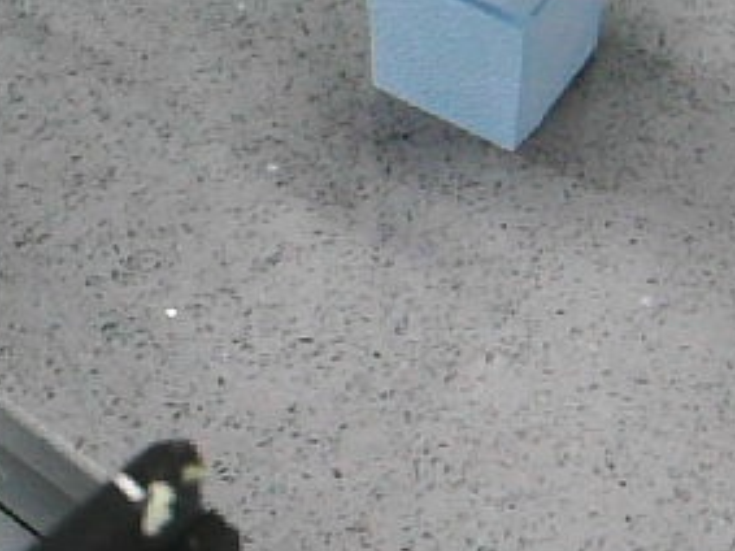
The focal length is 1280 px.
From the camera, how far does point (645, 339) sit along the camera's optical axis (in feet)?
1.293

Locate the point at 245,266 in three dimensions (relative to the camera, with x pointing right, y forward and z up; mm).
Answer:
(-38, 416, 3)

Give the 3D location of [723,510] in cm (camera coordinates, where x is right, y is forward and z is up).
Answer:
(10.1, 36.1, -6.7)

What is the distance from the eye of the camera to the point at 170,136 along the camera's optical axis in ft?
1.471

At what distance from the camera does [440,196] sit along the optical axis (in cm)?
43.0

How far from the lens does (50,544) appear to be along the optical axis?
3.89 inches

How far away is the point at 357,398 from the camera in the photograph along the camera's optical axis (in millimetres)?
386

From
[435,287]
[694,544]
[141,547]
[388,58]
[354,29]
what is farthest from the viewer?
[354,29]

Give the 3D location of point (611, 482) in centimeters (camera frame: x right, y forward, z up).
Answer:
(7.0, 36.7, -5.9)

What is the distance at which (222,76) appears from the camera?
1.522 ft

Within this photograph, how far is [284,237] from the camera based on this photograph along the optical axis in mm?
422

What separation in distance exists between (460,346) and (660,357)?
0.062 metres

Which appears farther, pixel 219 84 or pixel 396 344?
pixel 219 84

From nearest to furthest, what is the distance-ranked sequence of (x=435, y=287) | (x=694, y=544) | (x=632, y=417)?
(x=694, y=544) < (x=632, y=417) < (x=435, y=287)

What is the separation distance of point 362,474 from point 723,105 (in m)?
0.191

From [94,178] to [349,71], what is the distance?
9.6cm

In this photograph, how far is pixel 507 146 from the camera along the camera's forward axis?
439 millimetres

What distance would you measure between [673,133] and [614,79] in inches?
1.28

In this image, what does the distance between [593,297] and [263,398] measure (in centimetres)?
10.7

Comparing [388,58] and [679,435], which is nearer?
[679,435]

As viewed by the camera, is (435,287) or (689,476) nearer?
(689,476)

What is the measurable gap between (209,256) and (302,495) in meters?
0.089

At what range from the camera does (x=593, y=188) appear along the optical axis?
0.429 metres
